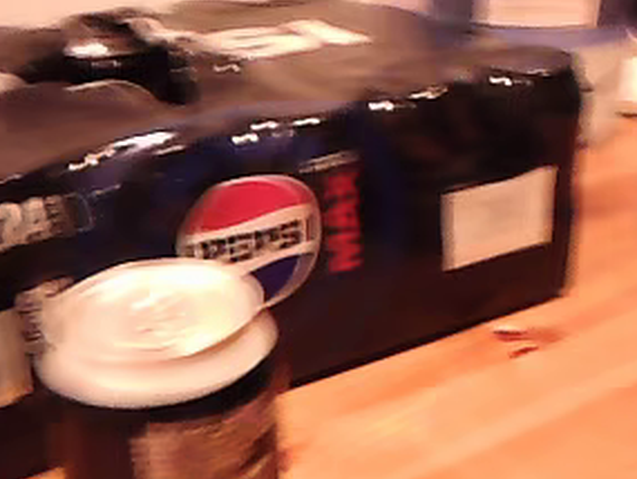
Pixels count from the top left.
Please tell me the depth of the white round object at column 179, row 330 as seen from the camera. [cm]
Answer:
~26.0 centimeters
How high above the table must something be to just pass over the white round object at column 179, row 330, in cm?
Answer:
~11.7 centimeters
